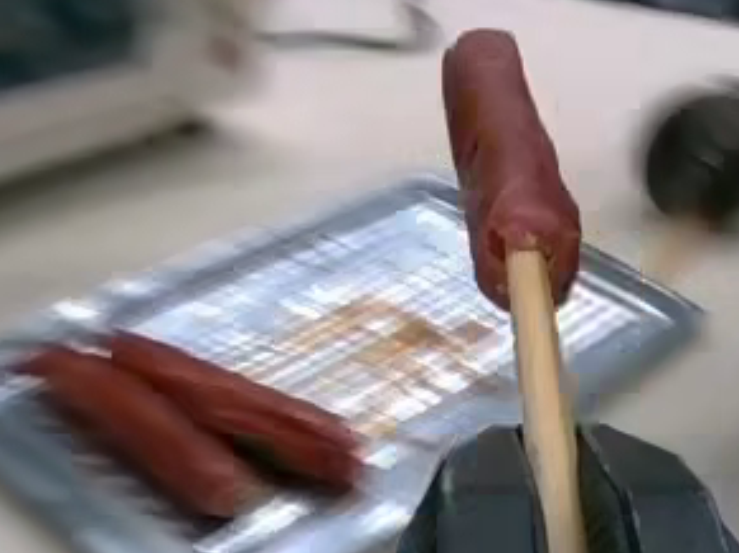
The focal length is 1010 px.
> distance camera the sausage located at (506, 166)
~0.141 m
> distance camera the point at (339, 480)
~0.260 m
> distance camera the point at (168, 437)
~0.269 m
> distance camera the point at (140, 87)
~0.429 m
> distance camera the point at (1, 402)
~0.299 m
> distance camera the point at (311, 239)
~0.405 m
